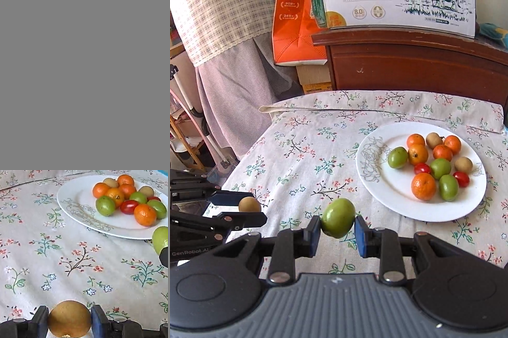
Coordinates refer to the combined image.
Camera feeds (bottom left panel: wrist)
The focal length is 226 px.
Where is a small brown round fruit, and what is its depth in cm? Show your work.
Position in the image: (69, 318)
Edge pixels: (69, 300), (69, 337)
Size in pixels = 337 - 300 = 37 px
True size ≈ 2.6 cm
Distance from the camera = focal length × true size / size in pixels = 226 × 2.6 / 37 = 15.9 cm
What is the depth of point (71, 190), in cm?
37.4
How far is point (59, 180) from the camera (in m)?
0.431
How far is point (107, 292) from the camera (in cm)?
23.8
